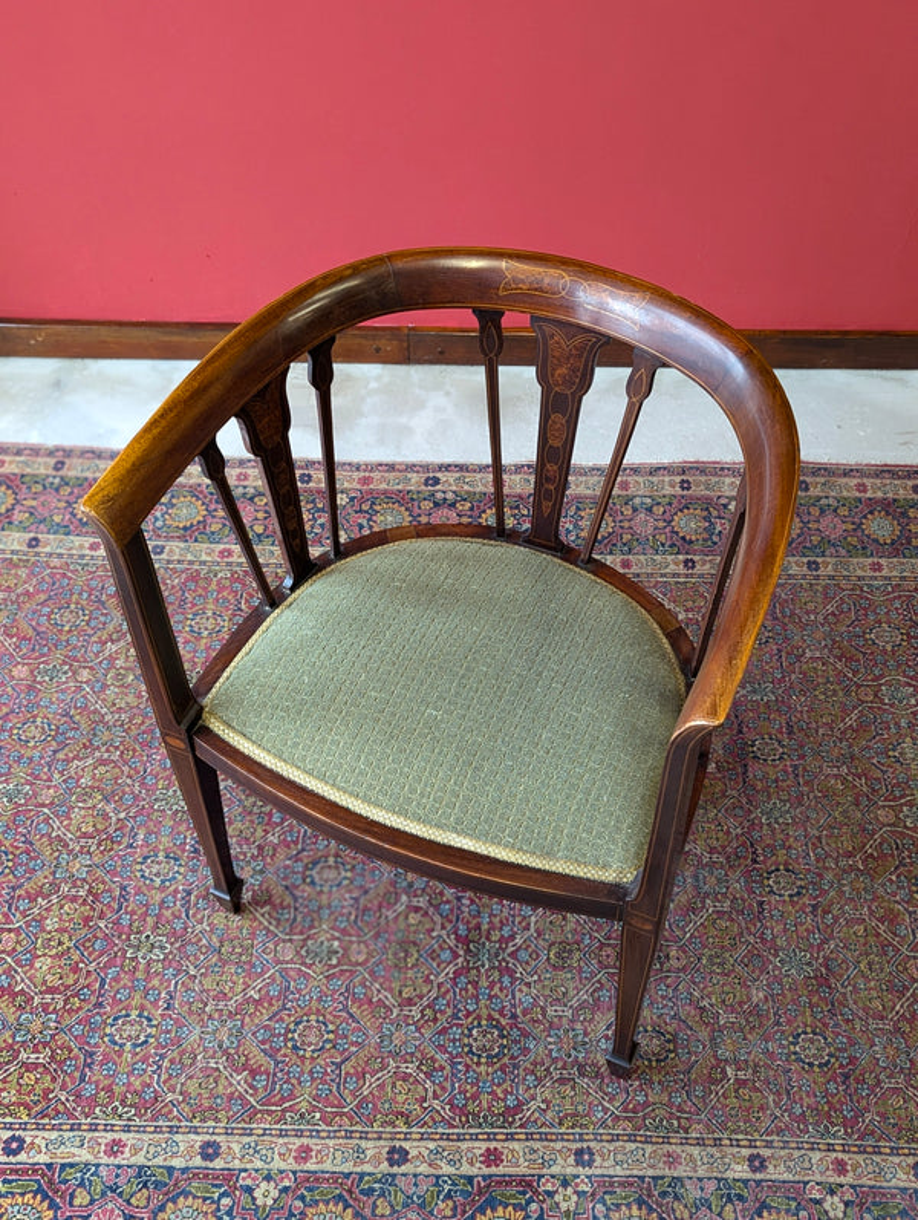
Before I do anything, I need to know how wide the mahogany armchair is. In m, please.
The true width of the mahogany armchair is 0.67m.

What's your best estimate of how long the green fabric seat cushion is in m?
In real life, the green fabric seat cushion is about 0.43m long.

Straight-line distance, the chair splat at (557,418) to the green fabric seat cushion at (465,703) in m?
The distance from the chair splat at (557,418) to the green fabric seat cushion at (465,703) is 0.30m.

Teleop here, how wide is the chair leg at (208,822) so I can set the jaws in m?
Measured across, the chair leg at (208,822) comes to 0.03m.

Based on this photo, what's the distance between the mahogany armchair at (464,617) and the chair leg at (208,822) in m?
A string stretched from the mahogany armchair at (464,617) to the chair leg at (208,822) would measure 0.36m.

